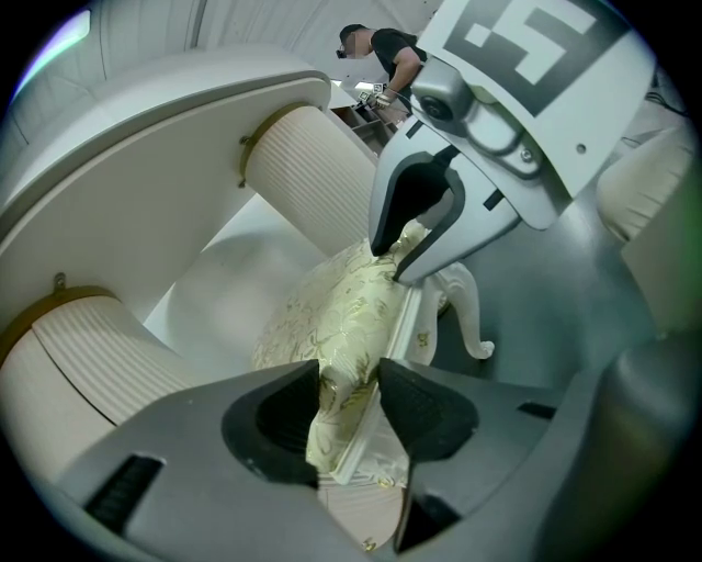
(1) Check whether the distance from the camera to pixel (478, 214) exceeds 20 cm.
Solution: No.
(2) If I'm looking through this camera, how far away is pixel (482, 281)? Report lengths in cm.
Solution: 45.2 cm.
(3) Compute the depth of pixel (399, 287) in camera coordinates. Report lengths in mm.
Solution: 126 mm.
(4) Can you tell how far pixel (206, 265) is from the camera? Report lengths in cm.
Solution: 48.1 cm.
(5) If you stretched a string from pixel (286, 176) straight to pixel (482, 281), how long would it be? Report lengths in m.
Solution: 0.624 m.
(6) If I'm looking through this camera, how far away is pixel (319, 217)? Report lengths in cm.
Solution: 37.7 cm.
